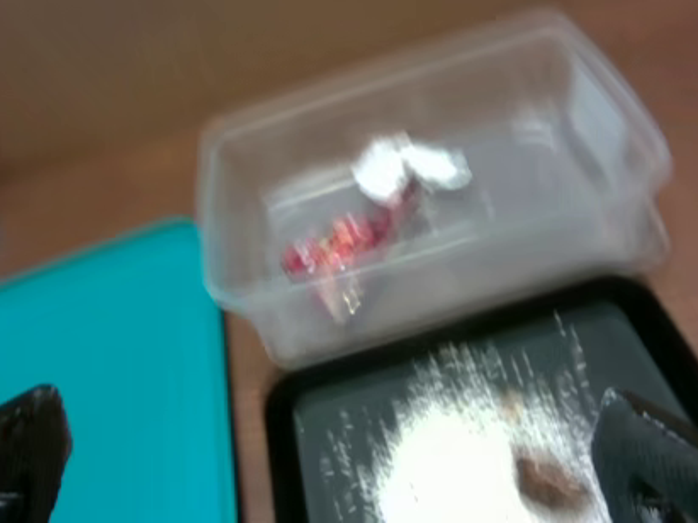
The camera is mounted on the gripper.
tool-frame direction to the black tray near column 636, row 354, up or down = down
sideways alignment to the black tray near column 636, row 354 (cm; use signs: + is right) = 20.6
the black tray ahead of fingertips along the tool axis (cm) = 22.7
